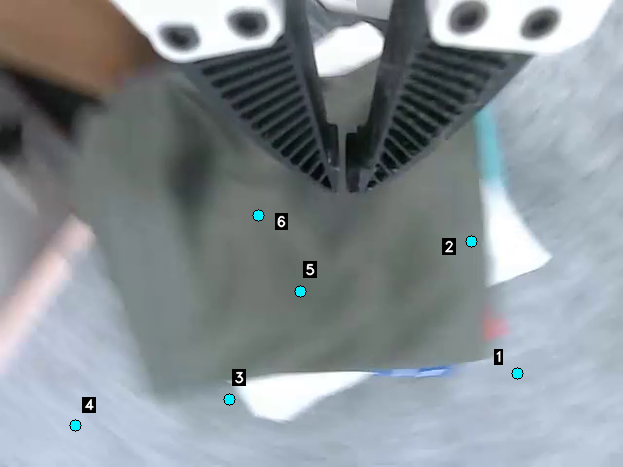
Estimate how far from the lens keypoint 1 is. 274 mm
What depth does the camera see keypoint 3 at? 289 mm
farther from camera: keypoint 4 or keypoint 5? keypoint 4
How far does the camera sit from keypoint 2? 219 mm
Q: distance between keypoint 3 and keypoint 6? 128 mm
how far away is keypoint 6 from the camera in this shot 245 mm
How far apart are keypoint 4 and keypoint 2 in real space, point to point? 279 mm
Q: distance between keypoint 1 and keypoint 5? 147 mm
